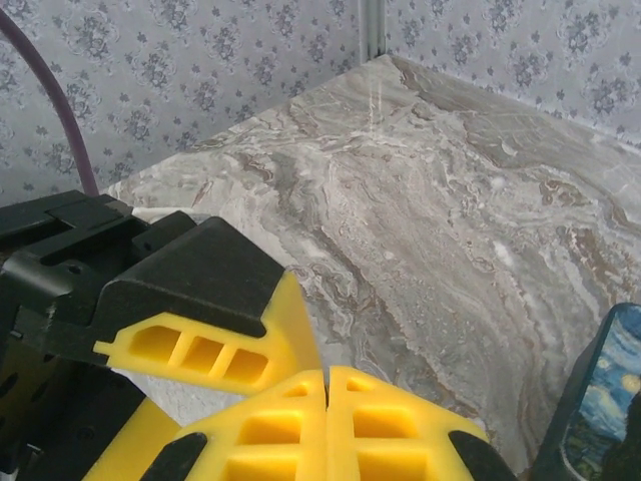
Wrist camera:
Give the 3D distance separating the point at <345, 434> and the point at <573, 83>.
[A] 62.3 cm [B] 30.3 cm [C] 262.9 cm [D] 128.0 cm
[A] 62.3 cm
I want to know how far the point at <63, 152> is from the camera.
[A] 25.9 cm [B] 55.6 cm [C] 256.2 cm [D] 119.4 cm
[B] 55.6 cm
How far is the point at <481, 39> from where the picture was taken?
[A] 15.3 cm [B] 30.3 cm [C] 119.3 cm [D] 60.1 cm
[D] 60.1 cm
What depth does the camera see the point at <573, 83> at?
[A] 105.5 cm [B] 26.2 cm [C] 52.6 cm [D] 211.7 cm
[C] 52.6 cm
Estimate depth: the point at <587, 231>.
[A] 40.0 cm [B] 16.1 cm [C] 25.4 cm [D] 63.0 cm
[A] 40.0 cm
